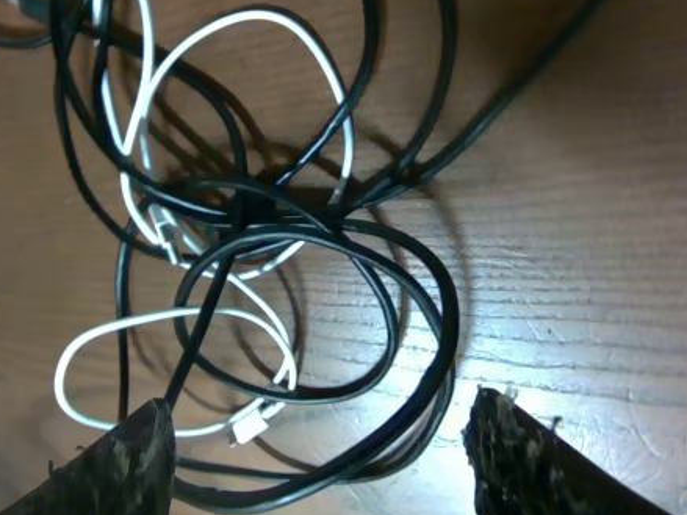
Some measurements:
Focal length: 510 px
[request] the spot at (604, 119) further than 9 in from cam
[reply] No
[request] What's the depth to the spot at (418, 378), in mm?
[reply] 204 mm
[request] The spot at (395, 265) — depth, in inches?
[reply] 7.4 in
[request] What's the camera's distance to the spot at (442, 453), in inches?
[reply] 8.2 in
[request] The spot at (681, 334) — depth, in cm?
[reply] 17.1 cm
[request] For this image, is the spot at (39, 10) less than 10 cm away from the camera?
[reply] No
